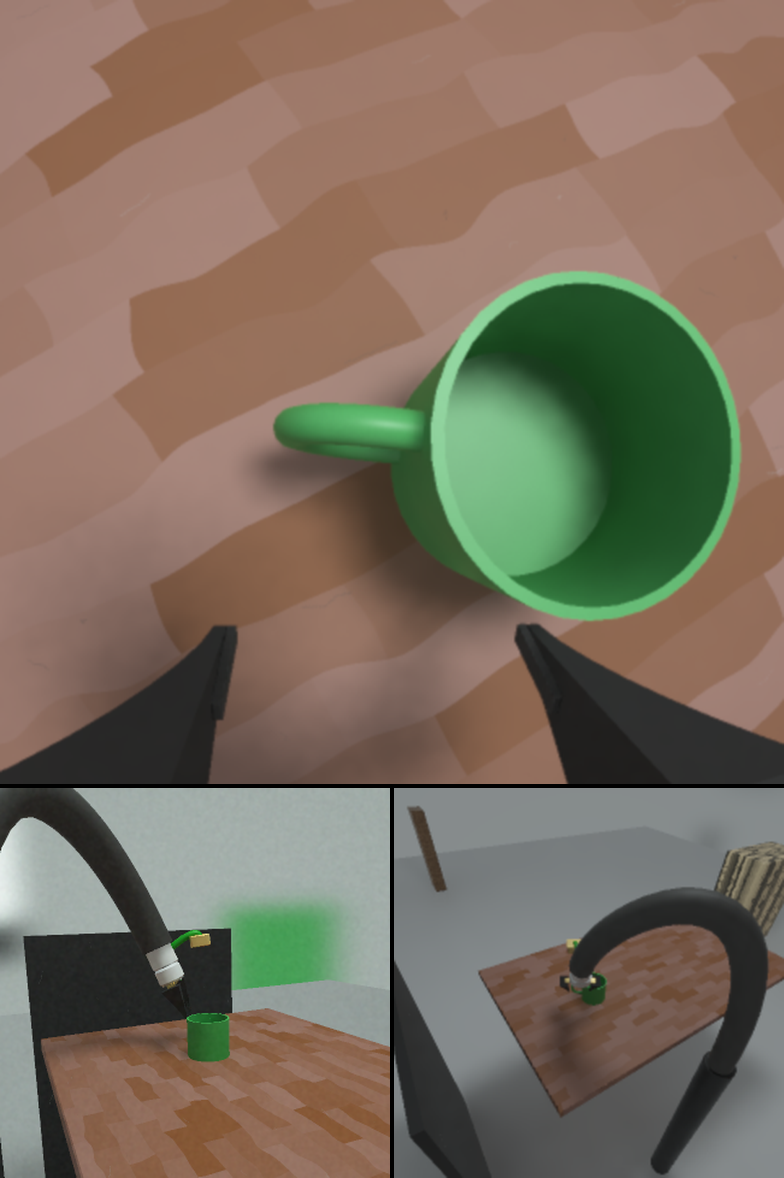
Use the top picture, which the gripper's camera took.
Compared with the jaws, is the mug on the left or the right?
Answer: Right
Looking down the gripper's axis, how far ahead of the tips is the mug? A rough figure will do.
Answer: 3 inches
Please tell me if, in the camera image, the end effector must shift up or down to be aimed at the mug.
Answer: Up
